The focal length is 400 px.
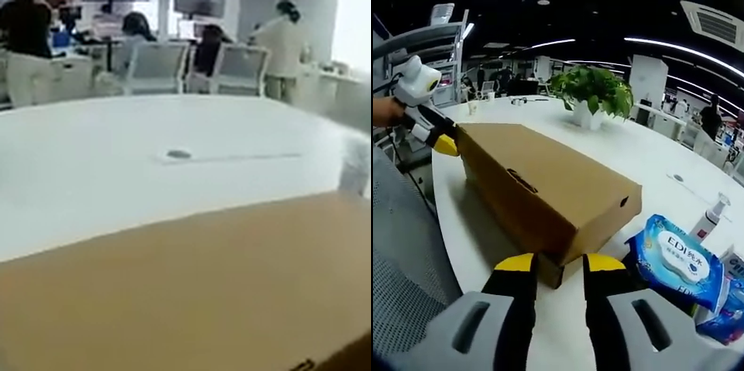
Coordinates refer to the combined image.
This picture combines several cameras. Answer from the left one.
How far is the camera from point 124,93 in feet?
9.143

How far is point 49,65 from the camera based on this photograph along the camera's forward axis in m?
2.710

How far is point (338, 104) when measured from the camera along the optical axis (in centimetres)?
454.9

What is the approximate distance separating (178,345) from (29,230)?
0.345 meters

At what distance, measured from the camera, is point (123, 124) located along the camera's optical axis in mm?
856

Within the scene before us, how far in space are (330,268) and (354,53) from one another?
17.434 ft

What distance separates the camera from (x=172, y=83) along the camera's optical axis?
2.925 metres

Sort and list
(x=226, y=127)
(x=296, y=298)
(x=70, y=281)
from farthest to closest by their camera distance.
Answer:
(x=226, y=127) → (x=70, y=281) → (x=296, y=298)

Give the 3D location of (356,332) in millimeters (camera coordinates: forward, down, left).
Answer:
(118, 45, -59)

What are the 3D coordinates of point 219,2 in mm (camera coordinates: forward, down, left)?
(3707, -1878, -373)

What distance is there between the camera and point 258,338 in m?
0.113

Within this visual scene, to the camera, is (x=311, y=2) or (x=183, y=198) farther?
(x=311, y=2)

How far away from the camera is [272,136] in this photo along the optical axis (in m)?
0.879

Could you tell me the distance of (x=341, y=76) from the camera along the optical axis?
14.273 feet

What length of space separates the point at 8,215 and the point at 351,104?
466.8 cm

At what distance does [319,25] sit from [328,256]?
18.626 ft

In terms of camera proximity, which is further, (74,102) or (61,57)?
(61,57)
